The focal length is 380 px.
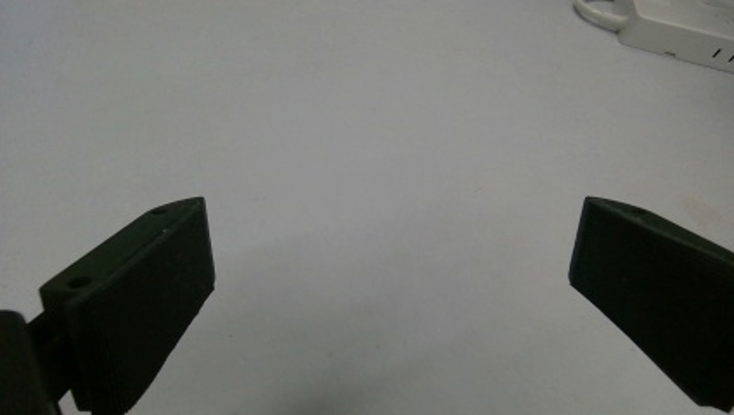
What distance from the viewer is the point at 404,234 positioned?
17.2 centimetres

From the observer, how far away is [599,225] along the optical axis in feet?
0.281

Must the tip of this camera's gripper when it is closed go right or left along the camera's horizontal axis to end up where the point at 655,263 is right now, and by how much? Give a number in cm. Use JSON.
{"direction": "right", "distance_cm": 4.6}

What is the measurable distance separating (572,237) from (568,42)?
0.697ft

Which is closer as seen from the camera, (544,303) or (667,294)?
(667,294)

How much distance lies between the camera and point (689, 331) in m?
0.067

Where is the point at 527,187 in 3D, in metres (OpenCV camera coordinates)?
(0.085, -0.011, 0.200)

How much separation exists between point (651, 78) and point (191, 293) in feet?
1.174

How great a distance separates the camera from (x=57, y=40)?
0.750 ft

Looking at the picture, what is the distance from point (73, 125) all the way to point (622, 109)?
33.5cm

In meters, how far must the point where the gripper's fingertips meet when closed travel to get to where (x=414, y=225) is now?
0.065

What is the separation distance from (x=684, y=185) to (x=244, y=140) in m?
0.251

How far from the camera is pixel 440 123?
22.5 centimetres

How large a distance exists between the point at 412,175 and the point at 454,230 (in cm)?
3.7

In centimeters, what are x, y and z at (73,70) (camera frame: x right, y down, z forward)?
(-16.8, -7.9, 21.3)

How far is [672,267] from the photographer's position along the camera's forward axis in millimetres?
69

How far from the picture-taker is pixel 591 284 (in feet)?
0.293

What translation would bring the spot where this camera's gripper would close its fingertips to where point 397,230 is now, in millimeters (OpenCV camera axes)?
(4, 9, 61)

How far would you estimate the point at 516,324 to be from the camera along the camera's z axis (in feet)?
0.497

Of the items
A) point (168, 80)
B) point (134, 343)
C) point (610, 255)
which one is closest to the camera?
point (134, 343)

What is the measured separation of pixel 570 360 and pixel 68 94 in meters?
0.275

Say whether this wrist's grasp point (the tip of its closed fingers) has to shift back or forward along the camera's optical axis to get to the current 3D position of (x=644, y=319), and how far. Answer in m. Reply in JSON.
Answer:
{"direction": "back", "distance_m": 0.036}

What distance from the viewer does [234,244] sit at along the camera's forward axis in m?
0.158

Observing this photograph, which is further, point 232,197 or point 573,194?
point 573,194

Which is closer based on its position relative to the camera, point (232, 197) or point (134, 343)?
point (134, 343)

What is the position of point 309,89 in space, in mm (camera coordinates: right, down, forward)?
(-36, -73, 229)

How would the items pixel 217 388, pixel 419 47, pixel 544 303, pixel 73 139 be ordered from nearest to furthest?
pixel 217 388
pixel 544 303
pixel 73 139
pixel 419 47
